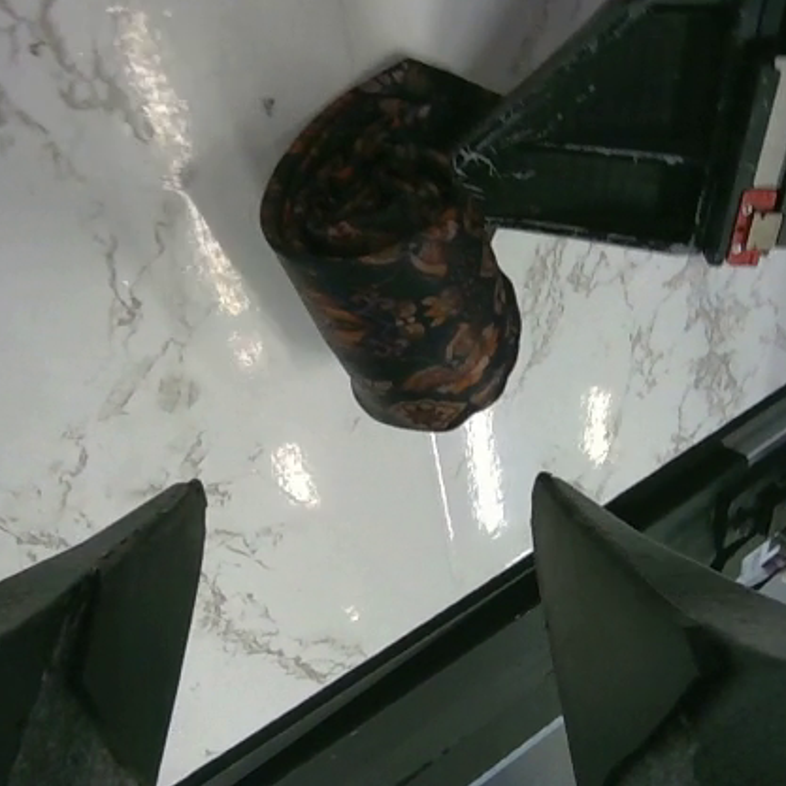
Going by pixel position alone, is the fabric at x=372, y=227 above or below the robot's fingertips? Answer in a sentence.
The fabric at x=372, y=227 appears above the robot's fingertips in the photo.
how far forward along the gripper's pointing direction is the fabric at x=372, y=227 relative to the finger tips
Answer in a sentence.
Measured along the approach axis, the fingertips are short of the fabric at x=372, y=227 by 62 mm.
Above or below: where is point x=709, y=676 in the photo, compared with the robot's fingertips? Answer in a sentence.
Point x=709, y=676 appears below the robot's fingertips in the photo.
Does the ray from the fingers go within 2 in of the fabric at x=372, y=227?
Yes.
